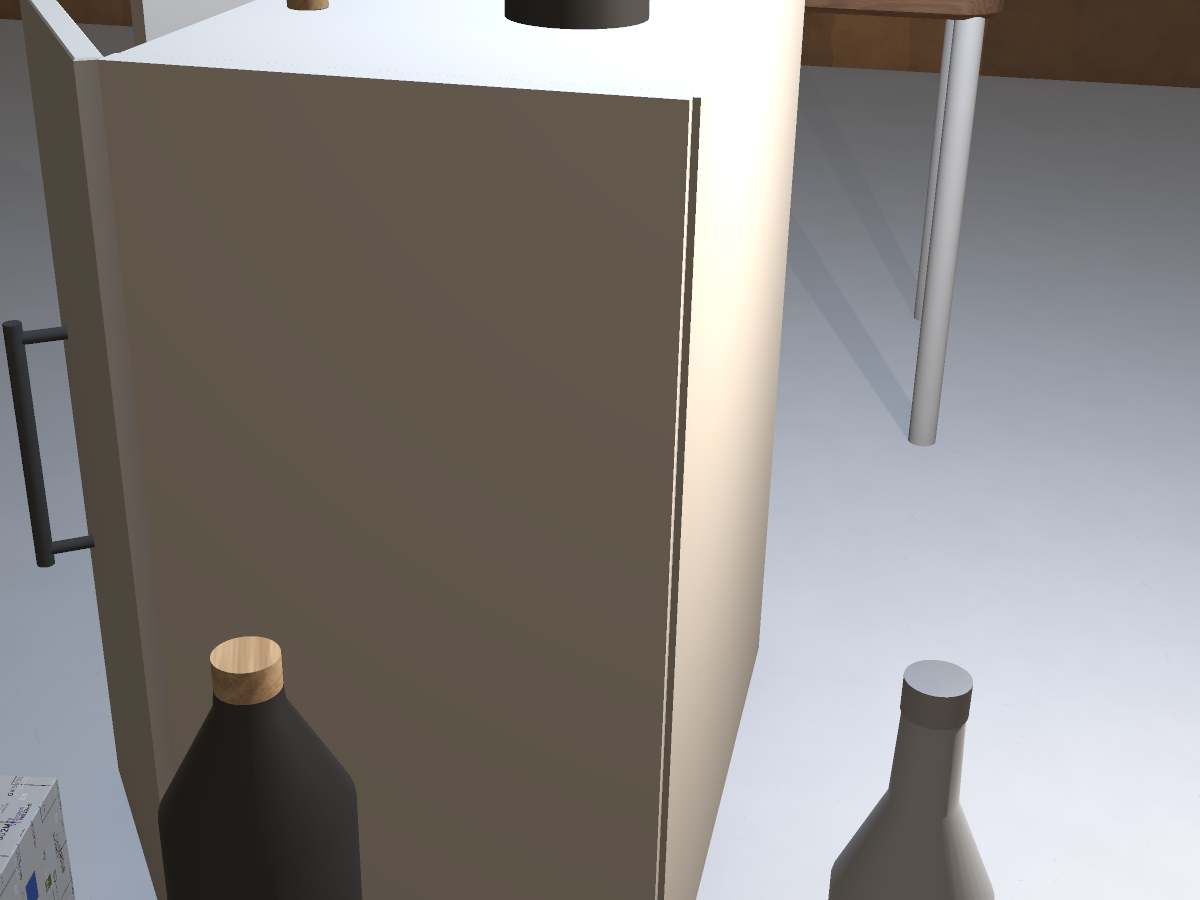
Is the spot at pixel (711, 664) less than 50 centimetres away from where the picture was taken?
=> nope
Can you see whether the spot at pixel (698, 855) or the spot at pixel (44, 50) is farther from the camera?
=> spot at pixel (698, 855)
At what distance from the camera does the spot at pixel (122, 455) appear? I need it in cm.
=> 80.3
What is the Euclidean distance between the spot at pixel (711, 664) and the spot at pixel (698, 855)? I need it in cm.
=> 13.4
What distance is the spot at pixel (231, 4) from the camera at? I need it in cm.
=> 102.6
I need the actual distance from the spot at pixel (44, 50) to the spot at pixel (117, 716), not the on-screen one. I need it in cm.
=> 45.0
